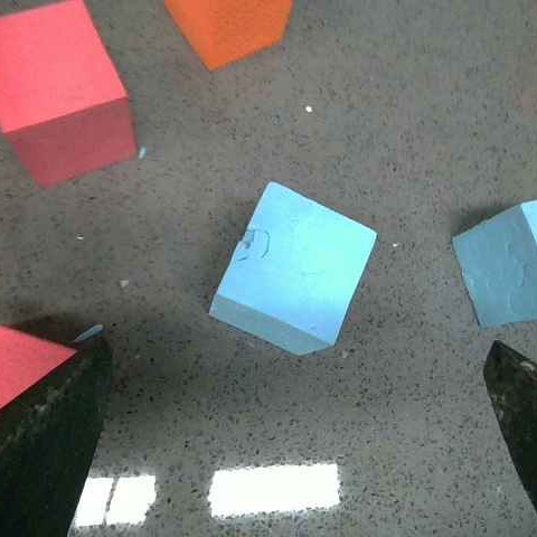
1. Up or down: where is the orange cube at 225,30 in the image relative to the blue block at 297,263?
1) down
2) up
2) up
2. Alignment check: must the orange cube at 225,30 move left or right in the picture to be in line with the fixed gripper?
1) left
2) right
2) right
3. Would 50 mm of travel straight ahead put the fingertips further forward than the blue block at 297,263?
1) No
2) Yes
1) No
